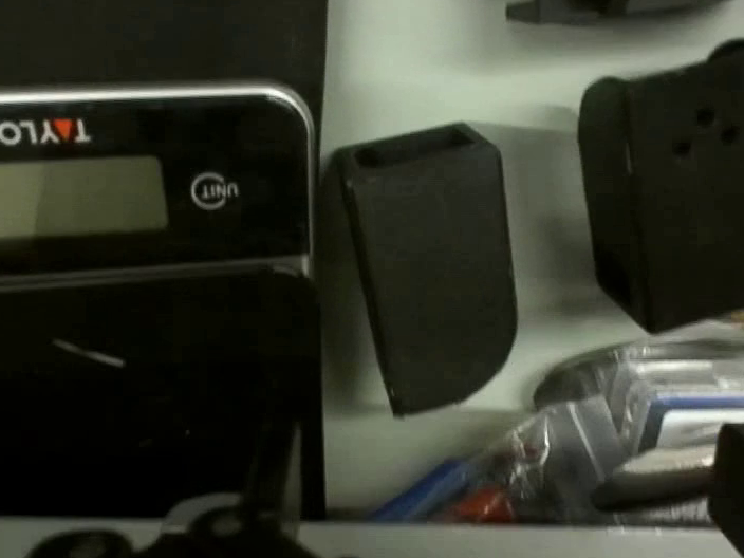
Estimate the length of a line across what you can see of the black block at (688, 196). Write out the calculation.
Physical size ≈ 7.7 cm
Opposite edges: (674, 69), (703, 320)
Size in pixels = √((703 − 674)² + (320 − 69)²) = 253 px
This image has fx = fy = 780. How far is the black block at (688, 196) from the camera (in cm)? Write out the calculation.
Depth = focal length × physical size ÷ size in pixels = 780 × 7.7 ÷ 253 = 23.7 cm
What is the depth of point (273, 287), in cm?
23.1
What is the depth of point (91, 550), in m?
0.11
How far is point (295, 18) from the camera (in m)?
0.21
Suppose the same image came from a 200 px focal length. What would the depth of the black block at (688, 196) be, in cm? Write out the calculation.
Depth = focal length × physical size ÷ size in pixels = 200 × 7.7 ÷ 253 = 6.1 cm
